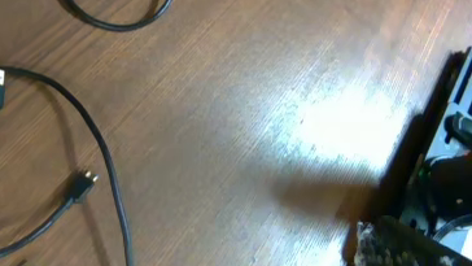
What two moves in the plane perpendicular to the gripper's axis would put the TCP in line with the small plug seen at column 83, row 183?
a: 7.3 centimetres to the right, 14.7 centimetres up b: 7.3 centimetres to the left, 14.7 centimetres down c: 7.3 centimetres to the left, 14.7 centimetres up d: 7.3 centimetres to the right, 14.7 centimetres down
b: 7.3 centimetres to the left, 14.7 centimetres down
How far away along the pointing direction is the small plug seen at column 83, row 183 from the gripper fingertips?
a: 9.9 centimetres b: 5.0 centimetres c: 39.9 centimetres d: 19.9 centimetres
d: 19.9 centimetres
